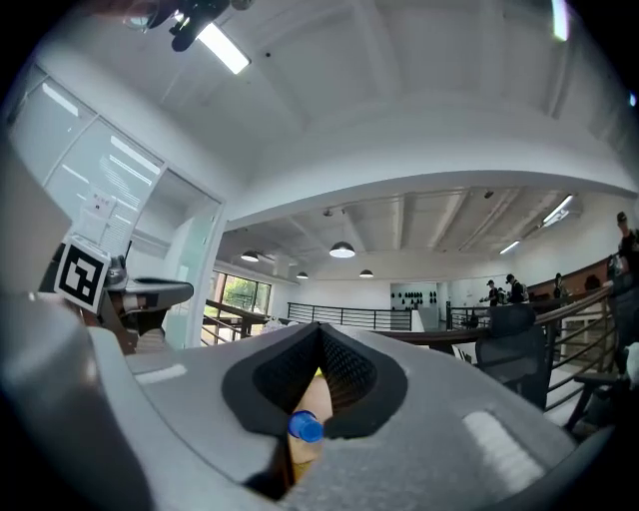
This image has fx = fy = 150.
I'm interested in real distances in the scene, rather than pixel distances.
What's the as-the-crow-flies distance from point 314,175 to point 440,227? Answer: 467 centimetres
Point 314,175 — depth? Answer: 156 centimetres
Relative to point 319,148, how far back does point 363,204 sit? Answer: 201 centimetres
